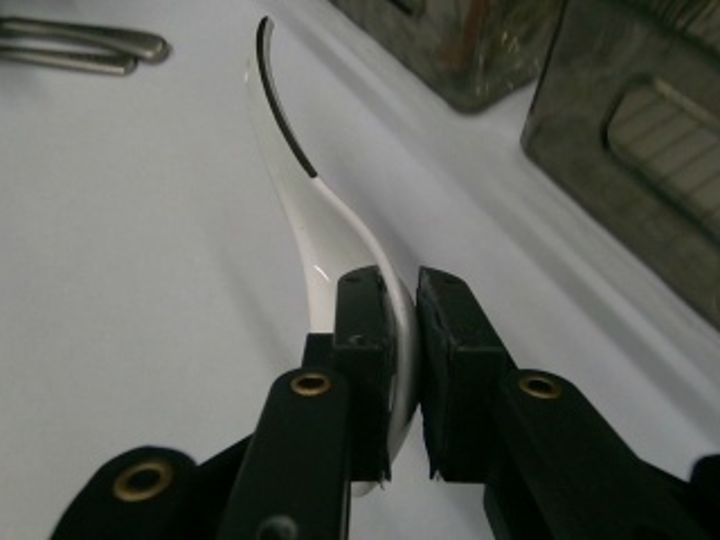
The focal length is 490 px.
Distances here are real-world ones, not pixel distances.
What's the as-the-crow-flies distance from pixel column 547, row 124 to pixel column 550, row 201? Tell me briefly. Looks like 3.0cm.
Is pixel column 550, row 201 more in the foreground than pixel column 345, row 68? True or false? true
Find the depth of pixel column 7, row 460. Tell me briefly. Roughly 16.6cm.
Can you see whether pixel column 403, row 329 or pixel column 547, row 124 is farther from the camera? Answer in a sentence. The more distant is pixel column 547, row 124.
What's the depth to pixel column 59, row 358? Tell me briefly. Roughly 18.3cm from the viewpoint.
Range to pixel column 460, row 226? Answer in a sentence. I'd estimate 19.5cm.
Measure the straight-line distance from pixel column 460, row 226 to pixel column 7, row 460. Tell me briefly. Straight line: 18.5cm.
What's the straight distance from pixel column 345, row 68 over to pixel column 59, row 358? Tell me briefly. Close to 18.3cm.
